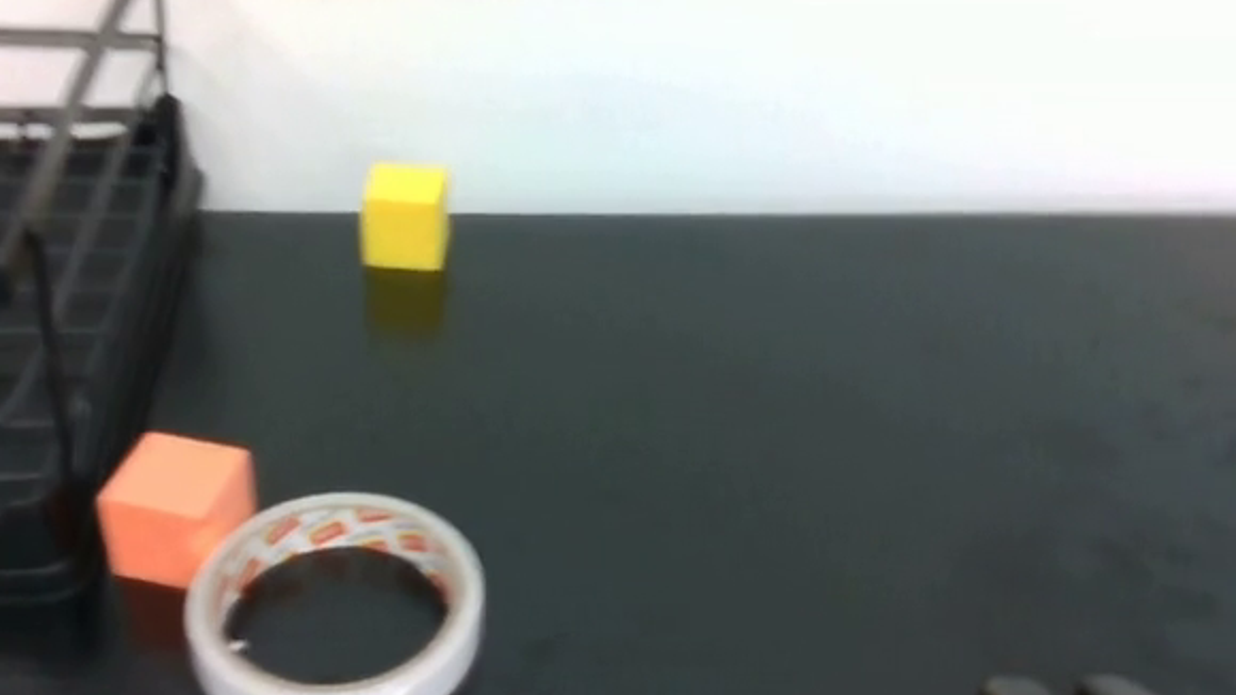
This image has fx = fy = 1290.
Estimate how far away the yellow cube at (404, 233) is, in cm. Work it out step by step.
Physical span ≈ 4.8 cm
Edges: (404, 167), (404, 269)
Span in the image = 269 - 167 = 102 px
Distance = focal length * physical span / span in the image = 1290 * 4.8 / 102 = 60.7 cm
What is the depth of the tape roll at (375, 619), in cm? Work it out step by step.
Physical span ≈ 9.5 cm
Edges: (184, 619), (482, 619)
Span in the image = 482 - 184 = 298 px
Distance = focal length * physical span / span in the image = 1290 * 9.5 / 298 = 41.1 cm
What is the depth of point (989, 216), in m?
0.68
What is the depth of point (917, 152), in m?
0.69
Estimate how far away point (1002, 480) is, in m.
0.52
